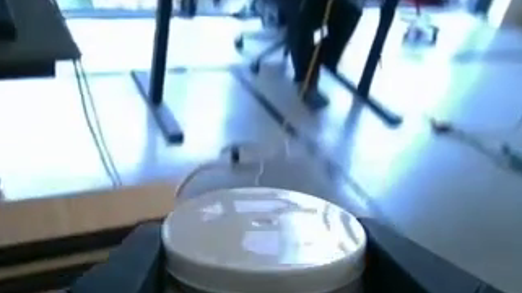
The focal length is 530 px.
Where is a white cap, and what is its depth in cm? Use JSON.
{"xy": [262, 243], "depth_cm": 9.1}
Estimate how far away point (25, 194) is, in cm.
208.0
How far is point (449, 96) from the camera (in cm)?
343.8
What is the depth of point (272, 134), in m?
2.738
